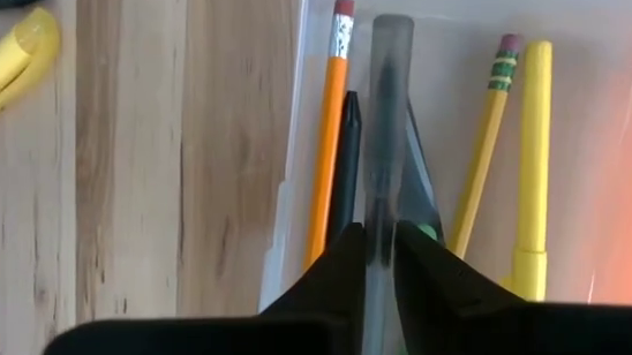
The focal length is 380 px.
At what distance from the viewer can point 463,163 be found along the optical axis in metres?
0.143

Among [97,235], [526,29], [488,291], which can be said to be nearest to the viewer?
[488,291]

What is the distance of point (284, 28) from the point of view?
145 millimetres

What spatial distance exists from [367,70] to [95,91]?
10.9 centimetres

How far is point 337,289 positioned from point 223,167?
10.1 cm

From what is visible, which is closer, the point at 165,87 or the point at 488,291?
the point at 488,291

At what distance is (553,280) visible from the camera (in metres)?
0.147

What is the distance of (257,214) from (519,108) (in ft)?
0.363

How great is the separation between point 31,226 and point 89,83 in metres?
0.066

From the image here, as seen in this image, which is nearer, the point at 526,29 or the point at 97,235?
the point at 526,29

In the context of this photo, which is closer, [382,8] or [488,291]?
[488,291]

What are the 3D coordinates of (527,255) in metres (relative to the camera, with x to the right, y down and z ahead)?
(0.077, 0.028, 0.131)

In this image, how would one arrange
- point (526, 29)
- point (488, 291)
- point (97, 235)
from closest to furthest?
point (488, 291) < point (526, 29) < point (97, 235)

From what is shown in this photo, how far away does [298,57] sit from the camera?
0.480 ft

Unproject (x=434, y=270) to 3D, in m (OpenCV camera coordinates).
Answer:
(0.023, 0.018, 0.071)

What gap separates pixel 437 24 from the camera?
0.137m

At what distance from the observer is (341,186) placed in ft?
0.428

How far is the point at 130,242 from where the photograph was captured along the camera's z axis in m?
0.162

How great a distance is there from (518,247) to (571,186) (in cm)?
3.6

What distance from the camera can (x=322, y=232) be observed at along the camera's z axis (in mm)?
131

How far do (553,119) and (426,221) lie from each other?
66 millimetres

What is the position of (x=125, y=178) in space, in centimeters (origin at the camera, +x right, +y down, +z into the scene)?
(-7.8, 0.0, 15.8)

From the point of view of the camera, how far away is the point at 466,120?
0.460ft
